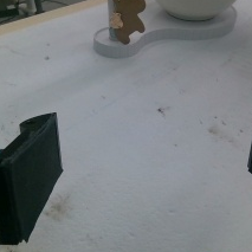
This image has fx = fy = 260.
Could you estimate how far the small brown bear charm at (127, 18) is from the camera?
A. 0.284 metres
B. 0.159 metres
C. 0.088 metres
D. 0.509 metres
A
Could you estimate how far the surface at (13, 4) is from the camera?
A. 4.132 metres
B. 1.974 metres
B
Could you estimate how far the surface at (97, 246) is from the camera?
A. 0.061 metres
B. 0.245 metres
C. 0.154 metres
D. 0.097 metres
C
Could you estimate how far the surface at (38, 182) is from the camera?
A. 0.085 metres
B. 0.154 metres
A
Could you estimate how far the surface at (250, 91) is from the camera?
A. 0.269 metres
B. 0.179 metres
A
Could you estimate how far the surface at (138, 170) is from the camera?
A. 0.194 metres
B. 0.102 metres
A
